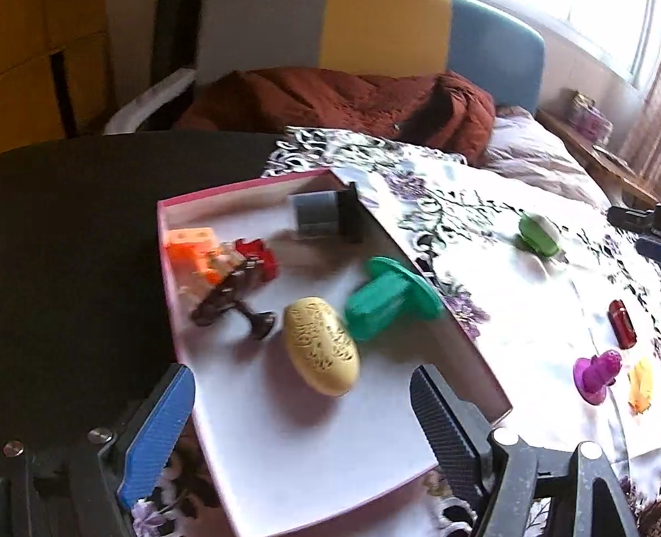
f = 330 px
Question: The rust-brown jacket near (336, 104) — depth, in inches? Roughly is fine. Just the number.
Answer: 28

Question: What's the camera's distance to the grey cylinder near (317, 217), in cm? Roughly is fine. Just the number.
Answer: 29

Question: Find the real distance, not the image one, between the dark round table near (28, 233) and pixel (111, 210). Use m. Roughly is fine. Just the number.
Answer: 0.12

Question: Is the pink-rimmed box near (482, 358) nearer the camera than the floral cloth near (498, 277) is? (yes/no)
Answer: Yes.

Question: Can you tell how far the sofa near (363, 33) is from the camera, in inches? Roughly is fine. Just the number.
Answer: 31

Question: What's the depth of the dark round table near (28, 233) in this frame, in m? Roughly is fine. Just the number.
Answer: 0.28

